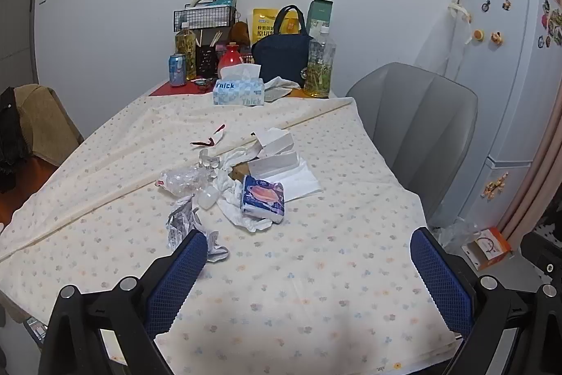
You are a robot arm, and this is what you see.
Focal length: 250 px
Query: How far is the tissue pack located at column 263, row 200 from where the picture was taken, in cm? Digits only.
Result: 30.9
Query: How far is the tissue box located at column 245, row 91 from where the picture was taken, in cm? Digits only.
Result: 62.1
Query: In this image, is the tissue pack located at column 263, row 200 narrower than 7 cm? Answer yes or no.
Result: Yes.
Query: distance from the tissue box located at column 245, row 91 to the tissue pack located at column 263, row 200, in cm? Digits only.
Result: 40.1
